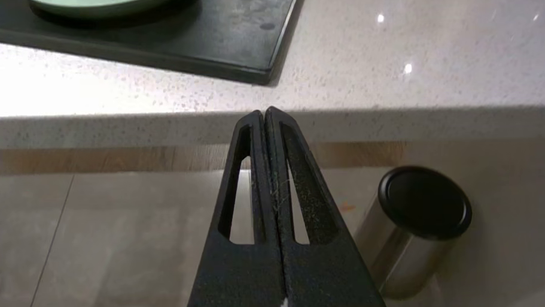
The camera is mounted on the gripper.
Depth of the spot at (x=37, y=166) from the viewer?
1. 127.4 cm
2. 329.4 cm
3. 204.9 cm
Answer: 1
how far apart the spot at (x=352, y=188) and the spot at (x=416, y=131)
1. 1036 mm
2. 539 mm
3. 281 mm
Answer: 1
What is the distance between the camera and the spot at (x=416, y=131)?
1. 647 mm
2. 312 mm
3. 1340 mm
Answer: 2
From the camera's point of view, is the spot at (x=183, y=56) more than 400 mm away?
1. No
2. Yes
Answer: 1
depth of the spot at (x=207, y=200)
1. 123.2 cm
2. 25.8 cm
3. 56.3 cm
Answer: 1
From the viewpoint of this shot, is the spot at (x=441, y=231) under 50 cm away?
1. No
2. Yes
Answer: 1
